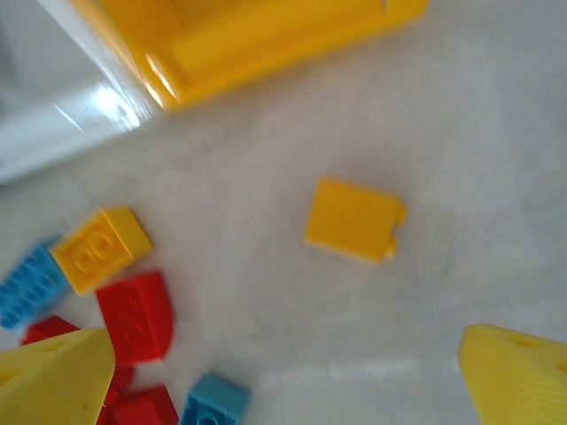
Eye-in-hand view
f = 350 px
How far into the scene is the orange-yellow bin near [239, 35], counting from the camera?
14.2 centimetres
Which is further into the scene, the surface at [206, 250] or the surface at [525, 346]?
the surface at [206, 250]
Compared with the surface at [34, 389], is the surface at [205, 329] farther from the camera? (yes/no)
yes
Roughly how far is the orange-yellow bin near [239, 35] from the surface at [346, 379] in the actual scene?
17.9 centimetres
